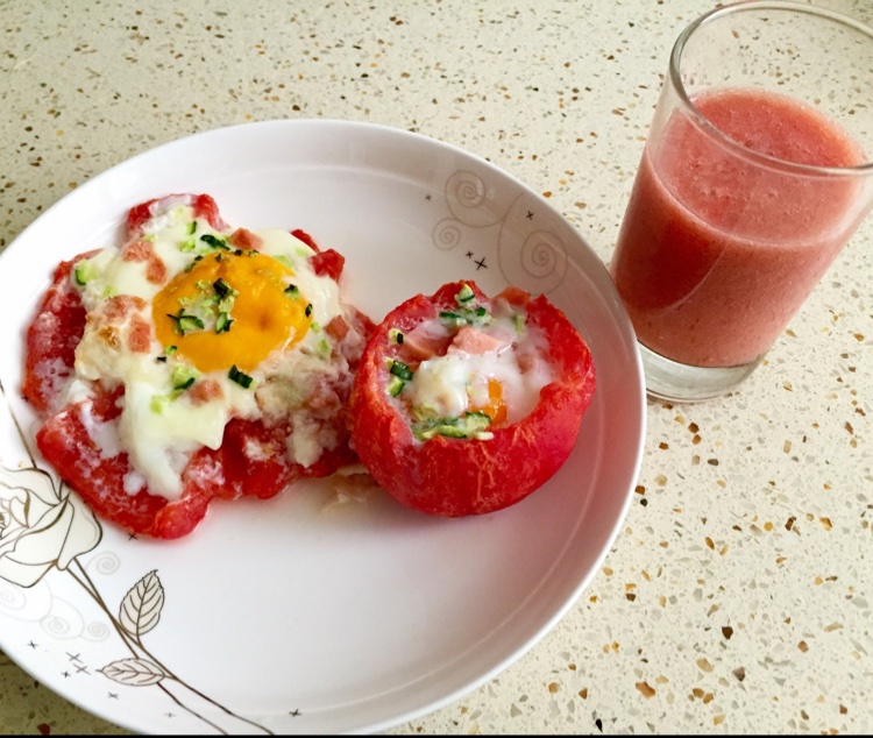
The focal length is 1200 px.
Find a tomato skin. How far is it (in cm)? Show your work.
Pixel: (469, 459)
Edge pixels: (360, 456), (593, 382)
Span in pixels = sqrt((593 - 360)**2 + (456 - 382)**2) = 244 px
Actual span ~ 6.5 cm
Depth = focal length * actual span / span in pixels = 1200 * 6.5 / 244 = 32.0 cm
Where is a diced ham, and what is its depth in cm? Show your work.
Pixel: (477, 341)
Edge pixels: (453, 339), (509, 345)
Span in pixels = sqrt((509 - 453)**2 + (345 - 339)**2) = 56 px
Actual span ~ 1.6 cm
Depth = focal length * actual span / span in pixels = 1200 * 1.6 / 56 = 34.3 cm
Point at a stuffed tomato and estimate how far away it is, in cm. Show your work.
Pixel: (469, 398)
Edge pixels: (367, 466), (576, 331)
Span in pixels = sqrt((576 - 367)**2 + (466 - 331)**2) = 249 px
Actual span ~ 6.8 cm
Depth = focal length * actual span / span in pixels = 1200 * 6.8 / 249 = 32.8 cm
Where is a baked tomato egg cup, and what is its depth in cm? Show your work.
Pixel: (193, 364)
Edge pixels: (40, 448), (340, 288)
Span in pixels = sqrt((340 - 40)**2 + (448 - 288)**2) = 340 px
Actual span ~ 9.7 cm
Depth = focal length * actual span / span in pixels = 1200 * 9.7 / 340 = 34.2 cm
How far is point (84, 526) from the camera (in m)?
0.33
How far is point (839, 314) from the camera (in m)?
0.39
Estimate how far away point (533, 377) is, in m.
0.33
